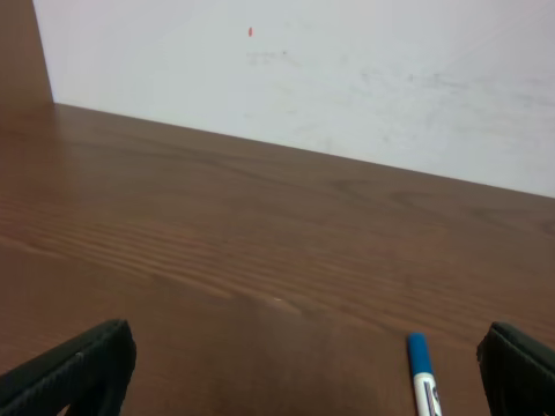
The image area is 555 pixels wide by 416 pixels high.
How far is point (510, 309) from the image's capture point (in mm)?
346

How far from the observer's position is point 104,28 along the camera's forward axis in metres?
0.62

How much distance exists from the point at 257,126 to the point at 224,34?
149mm

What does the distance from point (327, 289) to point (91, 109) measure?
57.9 cm

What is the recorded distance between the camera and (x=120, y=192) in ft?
1.55

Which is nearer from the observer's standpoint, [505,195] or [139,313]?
[139,313]

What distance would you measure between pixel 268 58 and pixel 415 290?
40.7cm

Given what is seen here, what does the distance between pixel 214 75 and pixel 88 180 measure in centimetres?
25.7

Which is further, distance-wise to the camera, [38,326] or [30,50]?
[30,50]

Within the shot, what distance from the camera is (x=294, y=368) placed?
0.28 meters

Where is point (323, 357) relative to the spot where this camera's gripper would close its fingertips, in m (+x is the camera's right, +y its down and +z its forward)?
(0.029, 0.081, 0.190)

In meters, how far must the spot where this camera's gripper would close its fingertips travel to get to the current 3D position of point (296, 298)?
0.25

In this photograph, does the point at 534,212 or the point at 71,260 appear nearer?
the point at 71,260

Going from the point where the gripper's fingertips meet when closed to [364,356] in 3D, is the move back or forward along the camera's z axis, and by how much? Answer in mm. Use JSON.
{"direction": "forward", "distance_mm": 194}

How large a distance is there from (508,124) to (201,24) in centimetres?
48.5

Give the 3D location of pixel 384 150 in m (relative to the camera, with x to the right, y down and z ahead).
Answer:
(0.175, -0.093, 0.602)

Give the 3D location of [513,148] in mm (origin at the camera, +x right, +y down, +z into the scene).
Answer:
(363, -92, 549)

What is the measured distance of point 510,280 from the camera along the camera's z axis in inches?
15.14

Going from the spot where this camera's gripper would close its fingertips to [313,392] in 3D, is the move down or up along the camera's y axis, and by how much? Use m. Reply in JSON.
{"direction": "down", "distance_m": 0.095}

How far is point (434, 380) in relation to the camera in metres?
0.27

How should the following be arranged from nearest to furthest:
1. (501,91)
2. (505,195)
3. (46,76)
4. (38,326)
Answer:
(38,326), (501,91), (505,195), (46,76)

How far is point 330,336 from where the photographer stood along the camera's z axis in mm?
303

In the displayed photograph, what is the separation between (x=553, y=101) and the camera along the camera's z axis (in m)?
0.50

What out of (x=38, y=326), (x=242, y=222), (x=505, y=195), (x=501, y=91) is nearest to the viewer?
(x=38, y=326)

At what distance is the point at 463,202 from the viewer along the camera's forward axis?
52.7cm

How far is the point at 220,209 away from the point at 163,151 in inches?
7.23

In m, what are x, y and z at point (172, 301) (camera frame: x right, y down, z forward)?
(-0.088, 0.079, 0.325)
